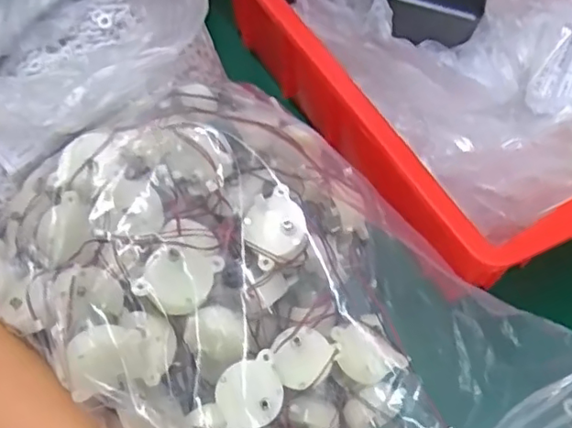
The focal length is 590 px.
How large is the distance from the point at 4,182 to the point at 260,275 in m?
0.171

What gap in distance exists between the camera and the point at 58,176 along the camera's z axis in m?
0.303

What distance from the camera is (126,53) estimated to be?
321 millimetres

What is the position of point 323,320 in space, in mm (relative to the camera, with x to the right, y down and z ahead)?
(20, 58, 316)

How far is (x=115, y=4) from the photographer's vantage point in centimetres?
42.1

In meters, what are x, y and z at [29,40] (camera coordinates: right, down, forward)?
(-0.166, -0.110, 0.400)

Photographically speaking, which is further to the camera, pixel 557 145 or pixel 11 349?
pixel 557 145

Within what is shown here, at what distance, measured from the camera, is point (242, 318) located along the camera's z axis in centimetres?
27.7

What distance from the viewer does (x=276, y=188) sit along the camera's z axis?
0.307 m

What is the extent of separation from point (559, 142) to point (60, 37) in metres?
0.320

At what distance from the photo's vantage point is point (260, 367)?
0.276 m

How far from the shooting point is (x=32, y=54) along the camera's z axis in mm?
399

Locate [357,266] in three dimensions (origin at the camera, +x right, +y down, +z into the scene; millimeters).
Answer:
(42, 32, 348)

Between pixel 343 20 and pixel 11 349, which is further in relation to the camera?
pixel 343 20

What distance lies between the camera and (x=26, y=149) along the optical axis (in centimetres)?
34.6

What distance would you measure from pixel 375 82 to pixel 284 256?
0.416ft

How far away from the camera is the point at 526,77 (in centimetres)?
38.8

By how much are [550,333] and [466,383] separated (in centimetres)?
5.4

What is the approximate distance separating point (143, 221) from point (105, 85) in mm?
80

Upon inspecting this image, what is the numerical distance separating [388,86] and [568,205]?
0.120m
